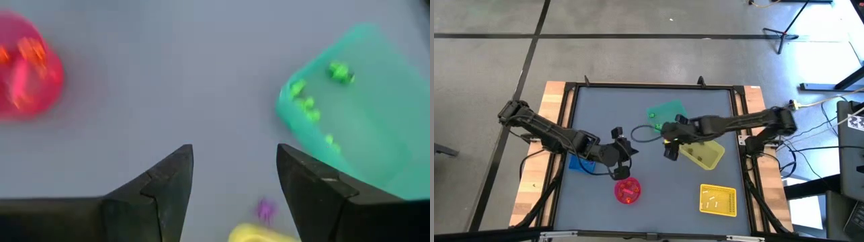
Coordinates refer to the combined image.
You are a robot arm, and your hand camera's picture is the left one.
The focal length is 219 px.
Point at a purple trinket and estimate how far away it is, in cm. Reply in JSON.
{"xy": [266, 208], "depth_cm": 25.8}
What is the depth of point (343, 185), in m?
0.067
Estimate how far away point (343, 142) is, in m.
0.280
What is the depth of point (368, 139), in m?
0.282
